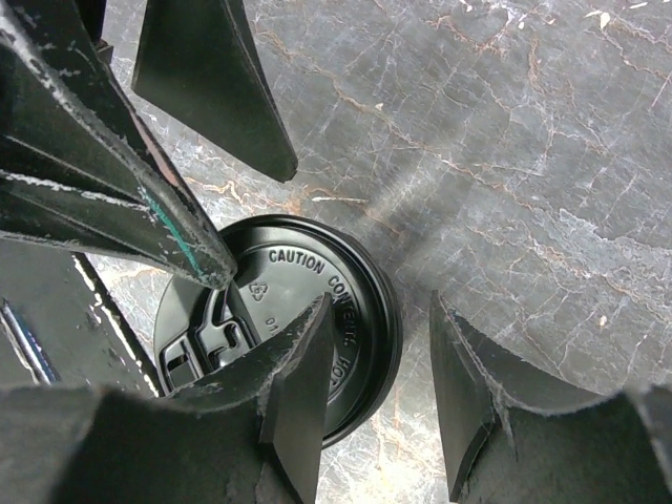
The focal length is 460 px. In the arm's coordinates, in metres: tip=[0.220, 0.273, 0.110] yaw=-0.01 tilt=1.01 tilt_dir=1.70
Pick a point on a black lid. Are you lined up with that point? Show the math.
Black lid: pixel (303, 261)
Going straight down, the gripper lands at: (384, 304)
Offset right in the picture: about -0.027 m
Offset up in the picture: about 0.015 m
Picture right, in the arm's axes = (cos(yaw), sin(yaw)) = (cos(-0.01), sin(-0.01)) = (1.000, -0.010)
Picture up, in the arm's axes = (-sin(yaw), cos(yaw)) = (0.010, 1.000)
Move = offset right * picture right + offset up * picture up = -0.027 * (1.000, -0.010) + 0.015 * (0.010, 1.000) = (-0.027, 0.015) m
Target = tip + move = (0.220, 0.273) + (-0.027, 0.015) = (0.193, 0.288) m
Distance to move = sqrt((-0.027)^2 + 0.015^2) = 0.031 m
Lined up (within 0.02 m)? 0.031 >= 0.02, so no
